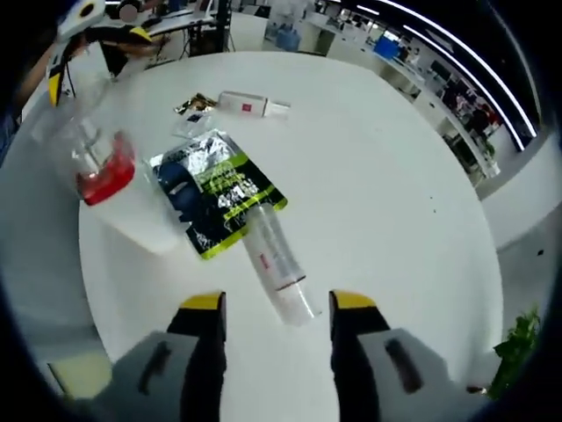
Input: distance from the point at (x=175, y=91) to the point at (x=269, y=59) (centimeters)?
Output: 32.8 cm.
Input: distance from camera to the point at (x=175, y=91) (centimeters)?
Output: 28.2 cm.
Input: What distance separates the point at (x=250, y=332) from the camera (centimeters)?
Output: 15.0 cm.
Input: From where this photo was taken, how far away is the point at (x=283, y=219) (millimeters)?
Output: 209 mm.
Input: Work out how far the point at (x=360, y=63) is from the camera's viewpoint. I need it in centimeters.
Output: 169.1 cm.
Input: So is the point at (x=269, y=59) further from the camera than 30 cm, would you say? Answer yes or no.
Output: Yes.
